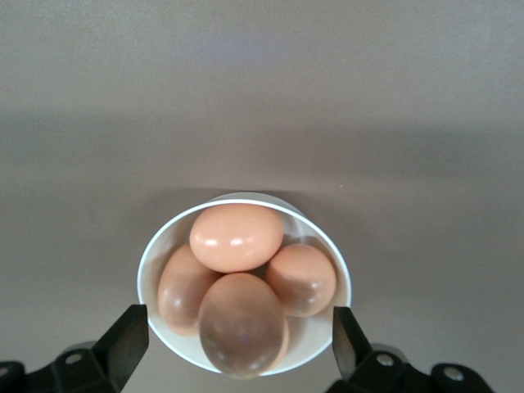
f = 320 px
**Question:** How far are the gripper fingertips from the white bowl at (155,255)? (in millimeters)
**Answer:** Looks like 60 mm.

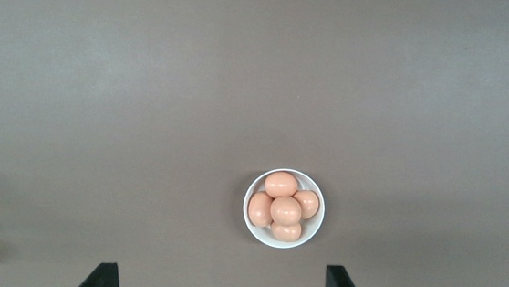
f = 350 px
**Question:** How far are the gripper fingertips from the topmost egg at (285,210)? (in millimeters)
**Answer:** Looks like 330 mm.

